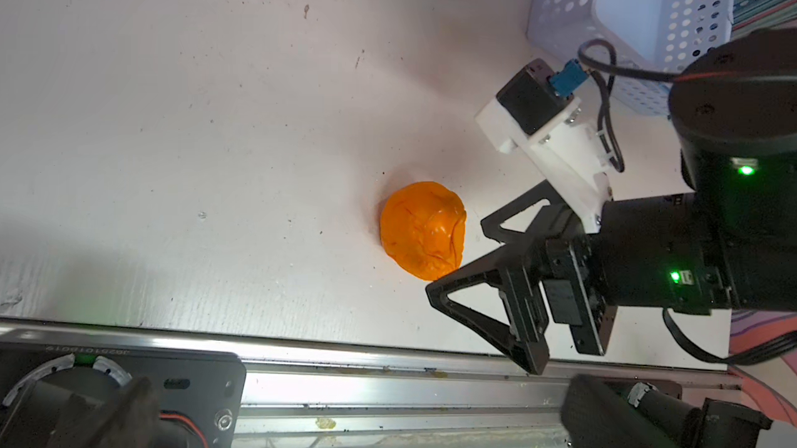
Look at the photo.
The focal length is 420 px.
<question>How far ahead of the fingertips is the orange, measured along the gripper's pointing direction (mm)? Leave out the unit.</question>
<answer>206</answer>
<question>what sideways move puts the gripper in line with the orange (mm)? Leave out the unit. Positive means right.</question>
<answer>49</answer>
